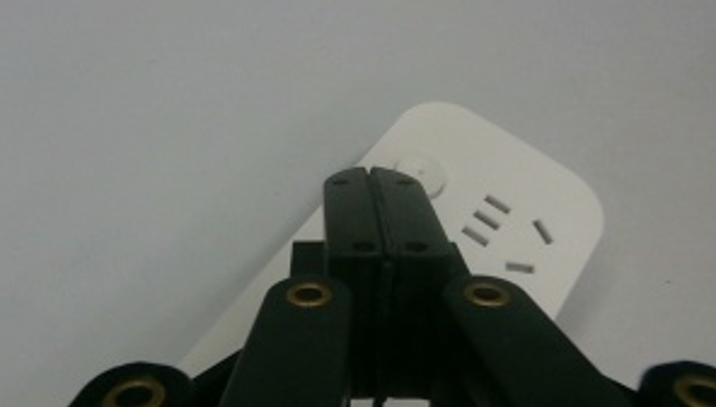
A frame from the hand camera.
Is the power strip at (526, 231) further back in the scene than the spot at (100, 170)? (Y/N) N
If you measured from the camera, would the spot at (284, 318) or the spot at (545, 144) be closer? The spot at (284, 318)
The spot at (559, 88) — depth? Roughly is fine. 22 cm
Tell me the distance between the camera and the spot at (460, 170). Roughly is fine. 15 cm
